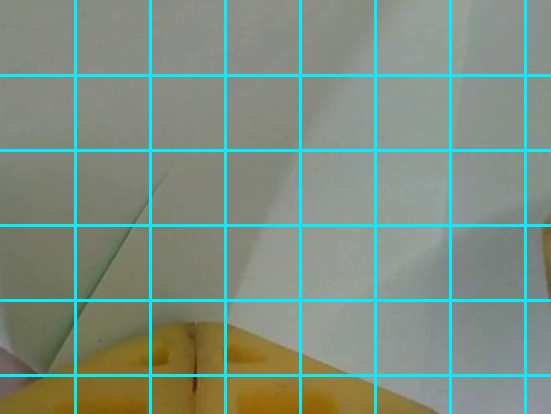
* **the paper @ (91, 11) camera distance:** 8.0cm.
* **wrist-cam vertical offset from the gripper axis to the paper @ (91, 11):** Up by 5.0cm.
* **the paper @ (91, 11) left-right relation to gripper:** Left.
